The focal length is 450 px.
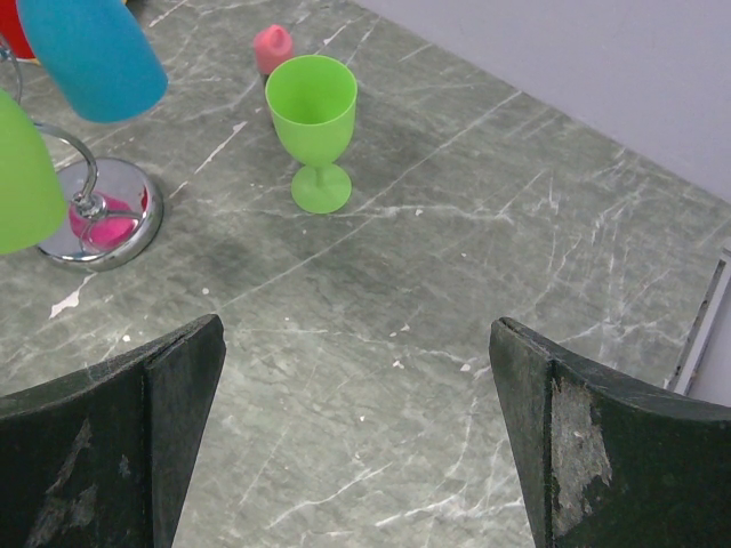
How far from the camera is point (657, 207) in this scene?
57.4 centimetres

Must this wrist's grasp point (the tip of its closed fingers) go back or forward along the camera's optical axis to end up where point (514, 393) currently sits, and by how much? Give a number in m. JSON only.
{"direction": "back", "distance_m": 0.023}

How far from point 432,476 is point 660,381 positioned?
10.83 inches

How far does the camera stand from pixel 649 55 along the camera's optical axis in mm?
500

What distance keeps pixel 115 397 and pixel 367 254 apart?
450 millimetres

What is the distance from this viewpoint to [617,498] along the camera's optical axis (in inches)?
2.99

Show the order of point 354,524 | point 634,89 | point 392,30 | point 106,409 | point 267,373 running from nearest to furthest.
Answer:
point 106,409
point 354,524
point 267,373
point 634,89
point 392,30

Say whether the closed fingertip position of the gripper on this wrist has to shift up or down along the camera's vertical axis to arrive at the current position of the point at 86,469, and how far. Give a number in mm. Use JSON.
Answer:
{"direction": "down", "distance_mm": 17}

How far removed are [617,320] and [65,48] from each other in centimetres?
58.0

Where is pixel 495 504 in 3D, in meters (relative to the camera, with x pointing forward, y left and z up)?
(0.437, -0.119, -0.229)

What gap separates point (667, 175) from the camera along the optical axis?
0.593 meters

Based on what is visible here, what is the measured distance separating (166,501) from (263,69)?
19.16 inches

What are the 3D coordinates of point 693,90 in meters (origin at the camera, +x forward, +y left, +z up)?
(0.501, -0.361, 0.203)

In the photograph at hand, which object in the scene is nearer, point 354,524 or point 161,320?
point 354,524

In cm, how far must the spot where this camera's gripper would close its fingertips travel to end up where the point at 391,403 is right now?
34.2

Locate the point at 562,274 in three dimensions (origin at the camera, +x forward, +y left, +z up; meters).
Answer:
(0.532, -0.224, -0.005)

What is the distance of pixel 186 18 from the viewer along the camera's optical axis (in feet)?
2.151

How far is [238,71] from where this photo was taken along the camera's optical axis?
2.045 ft

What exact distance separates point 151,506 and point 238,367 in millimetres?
391

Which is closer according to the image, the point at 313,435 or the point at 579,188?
the point at 313,435

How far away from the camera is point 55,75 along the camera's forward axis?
333mm

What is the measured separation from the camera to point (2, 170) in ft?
0.892

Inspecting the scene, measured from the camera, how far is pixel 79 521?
0.075 m

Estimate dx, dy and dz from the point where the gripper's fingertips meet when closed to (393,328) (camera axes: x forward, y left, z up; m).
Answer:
(0.349, -0.025, -0.047)

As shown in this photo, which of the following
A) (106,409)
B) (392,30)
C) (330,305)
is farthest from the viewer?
(392,30)

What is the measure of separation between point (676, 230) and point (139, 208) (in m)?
0.655

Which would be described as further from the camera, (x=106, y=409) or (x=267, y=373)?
(x=267, y=373)
